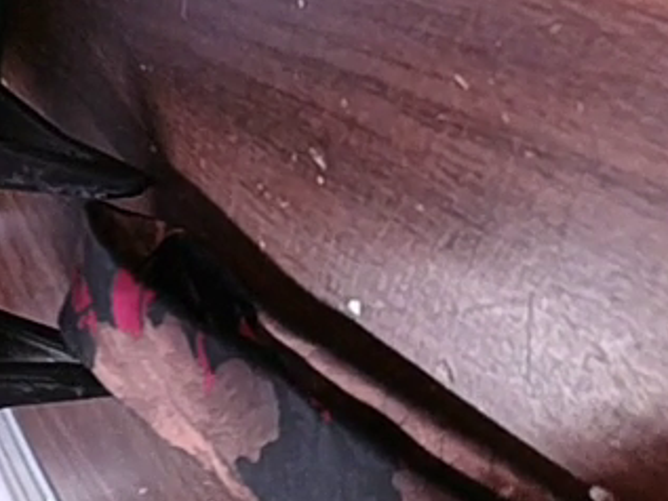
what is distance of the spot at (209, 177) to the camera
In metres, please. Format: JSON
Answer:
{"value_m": 0.16}
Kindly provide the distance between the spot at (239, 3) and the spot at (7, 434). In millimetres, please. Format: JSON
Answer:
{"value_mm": 314}
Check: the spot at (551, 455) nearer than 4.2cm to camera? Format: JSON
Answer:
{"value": false}
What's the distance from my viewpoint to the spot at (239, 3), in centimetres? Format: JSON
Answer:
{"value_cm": 15}
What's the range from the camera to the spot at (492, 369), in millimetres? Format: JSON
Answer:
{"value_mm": 106}
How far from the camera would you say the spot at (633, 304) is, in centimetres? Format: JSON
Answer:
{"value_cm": 9}
